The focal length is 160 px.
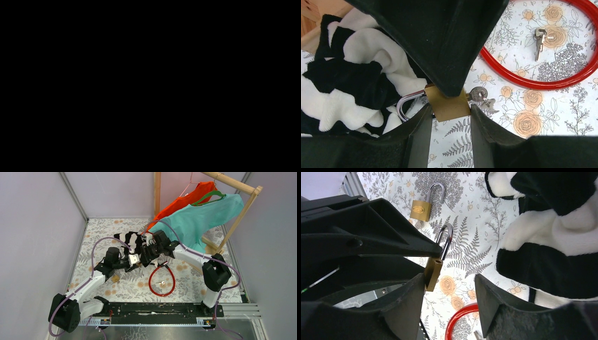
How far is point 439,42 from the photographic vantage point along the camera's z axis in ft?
0.30

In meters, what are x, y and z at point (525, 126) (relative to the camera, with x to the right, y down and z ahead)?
(0.113, 0.065, 0.238)

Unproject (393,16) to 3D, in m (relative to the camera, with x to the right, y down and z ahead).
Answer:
(-0.026, -0.031, 0.076)

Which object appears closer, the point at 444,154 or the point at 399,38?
the point at 399,38

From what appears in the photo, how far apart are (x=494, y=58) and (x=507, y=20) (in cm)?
7.8

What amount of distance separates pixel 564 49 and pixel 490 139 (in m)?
0.25

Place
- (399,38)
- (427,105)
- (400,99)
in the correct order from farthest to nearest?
1. (400,99)
2. (427,105)
3. (399,38)

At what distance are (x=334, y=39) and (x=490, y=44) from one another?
0.25 meters

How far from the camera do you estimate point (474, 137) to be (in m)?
0.11

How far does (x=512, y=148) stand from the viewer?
0.04 metres

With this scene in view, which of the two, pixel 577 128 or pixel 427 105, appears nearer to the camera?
pixel 427 105

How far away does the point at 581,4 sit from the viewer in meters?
0.25

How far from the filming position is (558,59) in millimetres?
245

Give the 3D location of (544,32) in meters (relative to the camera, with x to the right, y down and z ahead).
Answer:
(0.152, -0.084, 0.256)

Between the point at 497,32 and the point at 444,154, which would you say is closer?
the point at 444,154

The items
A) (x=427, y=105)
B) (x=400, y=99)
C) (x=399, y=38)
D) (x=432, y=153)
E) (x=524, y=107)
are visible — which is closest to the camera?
(x=399, y=38)

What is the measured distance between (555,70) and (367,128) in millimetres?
312

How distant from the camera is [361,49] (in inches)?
8.82

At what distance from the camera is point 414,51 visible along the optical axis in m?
0.09

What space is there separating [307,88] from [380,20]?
0.753 ft

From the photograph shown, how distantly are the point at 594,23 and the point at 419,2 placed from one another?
29.5 centimetres

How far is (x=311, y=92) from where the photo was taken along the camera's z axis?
0.739ft

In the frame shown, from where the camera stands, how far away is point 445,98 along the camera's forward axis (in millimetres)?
133
